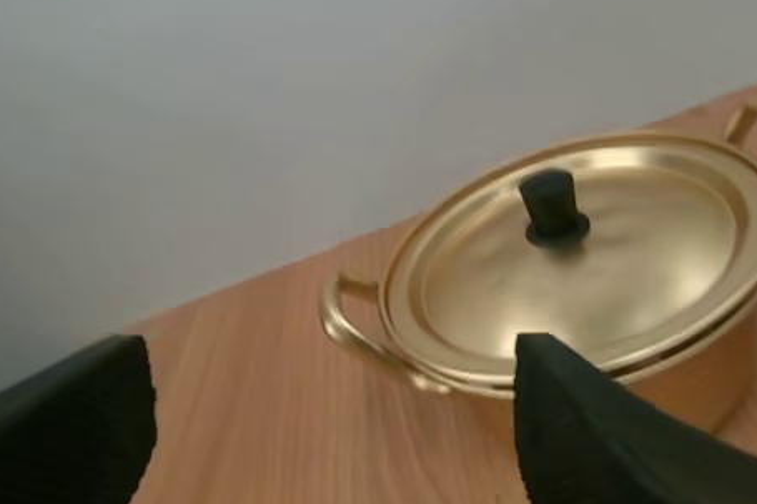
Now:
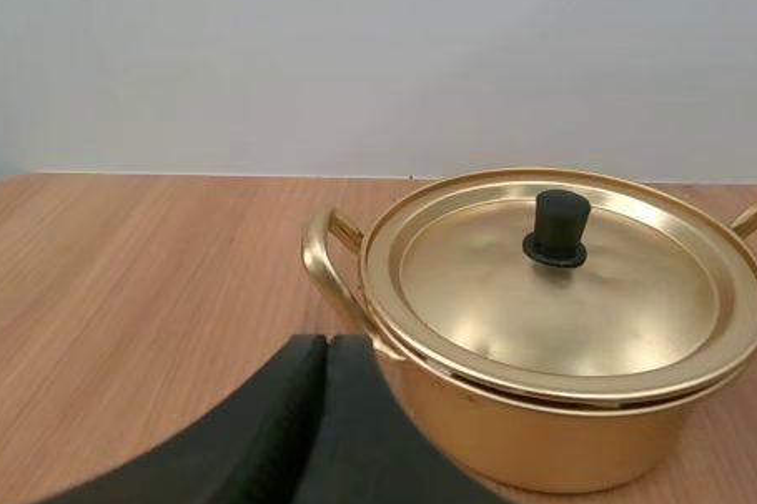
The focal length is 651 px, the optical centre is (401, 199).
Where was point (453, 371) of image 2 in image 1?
[495, 384]
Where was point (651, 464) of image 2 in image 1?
[736, 398]
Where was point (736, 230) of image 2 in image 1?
[727, 137]
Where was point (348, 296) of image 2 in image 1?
[380, 350]
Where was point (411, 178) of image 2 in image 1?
[421, 212]
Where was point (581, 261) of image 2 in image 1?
[587, 229]
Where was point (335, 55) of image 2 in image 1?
[307, 128]
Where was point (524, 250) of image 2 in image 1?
[530, 241]
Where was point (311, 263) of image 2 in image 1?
[335, 332]
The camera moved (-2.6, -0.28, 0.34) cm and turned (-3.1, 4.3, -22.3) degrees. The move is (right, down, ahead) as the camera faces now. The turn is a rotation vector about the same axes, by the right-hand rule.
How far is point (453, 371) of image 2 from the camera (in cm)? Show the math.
In image 1: (495, 384)
Lens distortion: small
Corrected for the turn = (495, 384) rotated by (3.1, -4.3, 22.3) degrees = (377, 359)
Disparity in x = 377 - 453 = -76 px
Pixels from centre = 377 - 401 = -24 px
Depth = (focal length * move right - pixels from centre * move ahead) / disparity = (651 * (-2.6) - (-24) * 0.34) / (-76) = (-1692.6 - (-8.16)) / (-76) = -1684.44 / (-76) = 22.2 cm
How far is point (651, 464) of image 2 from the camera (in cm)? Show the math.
In image 1: (736, 398)
Lens distortion: small
Corrected for the turn = (736, 398) rotated by (3.1, -4.3, 22.3) degrees = (584, 453)
Disparity in x = 584 - 651 = -67 px
Pixels from centre = 584 - 401 = 183 px
Depth = (focal length * move right - pixels from centre * move ahead) / disparity = (651 * (-2.6) - 183 * 0.34) / (-67) = (-1692.6 - 62.22) / (-67) = -1754.82 / (-67) = 26.2 cm
